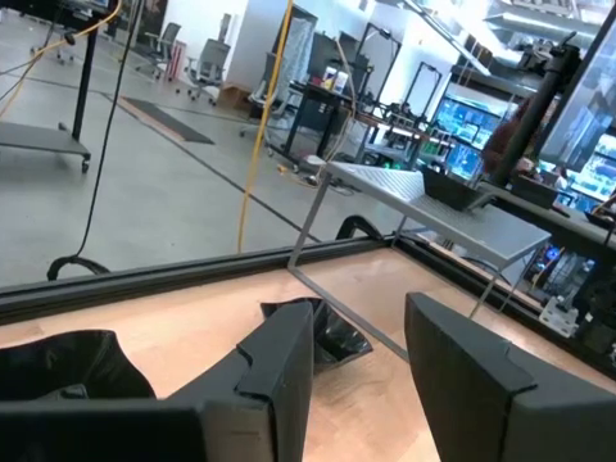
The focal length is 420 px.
The camera depth at point (608, 81) is 1.03 metres.
The camera depth at point (207, 230) is 2.45 metres.
The camera depth at point (388, 87) is 4.57 metres.
The camera depth at point (399, 417) is 0.36 metres.
The camera depth at point (225, 248) is 2.32 metres.
